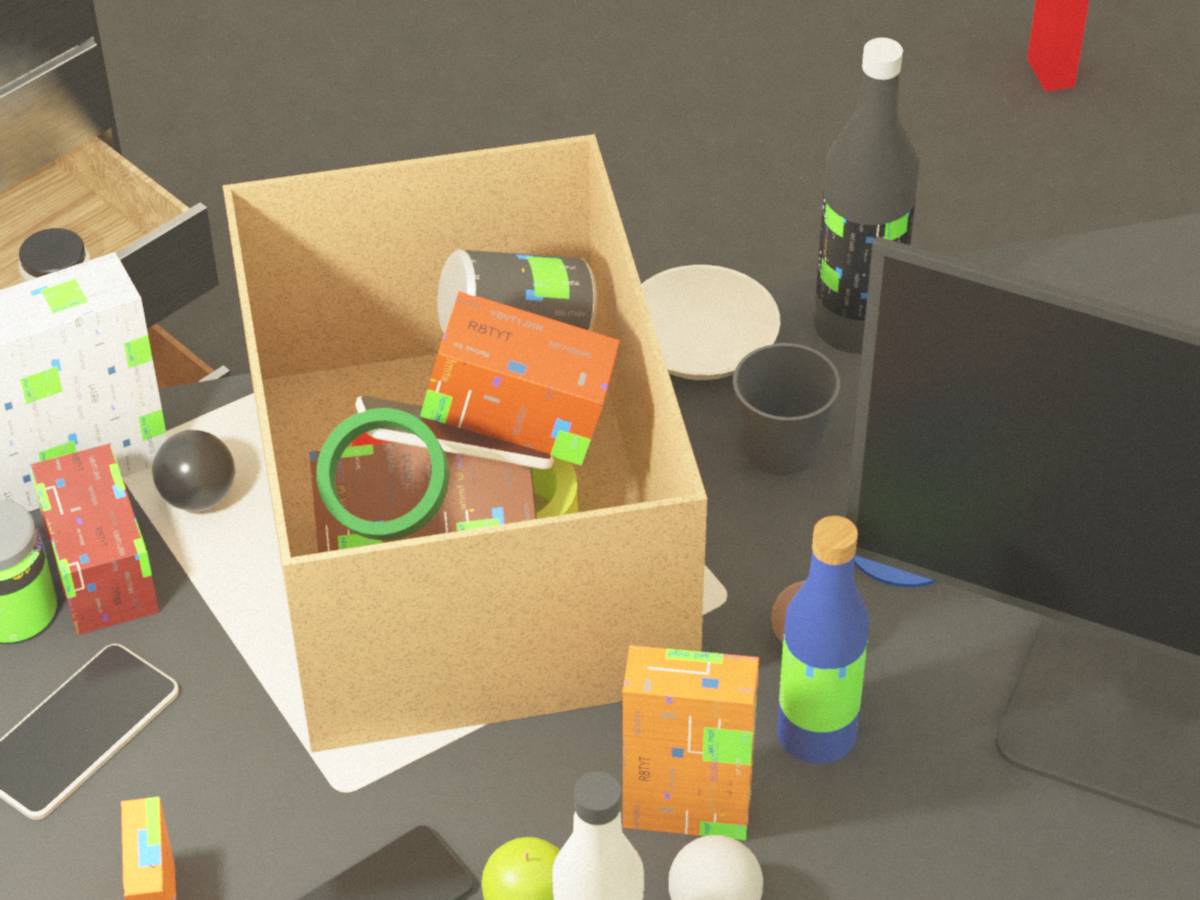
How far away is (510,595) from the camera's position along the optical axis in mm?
1874

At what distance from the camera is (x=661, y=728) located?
182.0 centimetres

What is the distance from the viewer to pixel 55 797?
1.93 metres

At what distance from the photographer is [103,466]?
81.10 inches

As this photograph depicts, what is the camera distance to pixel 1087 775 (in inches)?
76.15

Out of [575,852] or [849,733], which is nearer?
[575,852]

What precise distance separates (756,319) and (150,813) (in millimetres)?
720

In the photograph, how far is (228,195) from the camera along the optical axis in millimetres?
2058

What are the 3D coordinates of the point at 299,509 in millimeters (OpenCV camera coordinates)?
(-245, 48, 2124)

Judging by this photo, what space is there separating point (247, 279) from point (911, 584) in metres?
0.59

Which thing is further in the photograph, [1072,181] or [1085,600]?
[1072,181]

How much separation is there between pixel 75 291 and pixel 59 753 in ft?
1.18

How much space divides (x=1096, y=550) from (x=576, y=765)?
1.368 feet

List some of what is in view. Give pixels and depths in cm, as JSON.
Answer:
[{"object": "ball", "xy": [193, 470], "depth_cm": 207.9}]

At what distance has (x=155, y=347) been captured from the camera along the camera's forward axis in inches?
131.74

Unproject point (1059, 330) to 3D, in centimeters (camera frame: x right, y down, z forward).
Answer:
(30.6, -7.9, 173.5)

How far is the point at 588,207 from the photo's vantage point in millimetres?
2154

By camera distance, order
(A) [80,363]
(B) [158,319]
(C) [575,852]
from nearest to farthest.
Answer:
(C) [575,852]
(A) [80,363]
(B) [158,319]
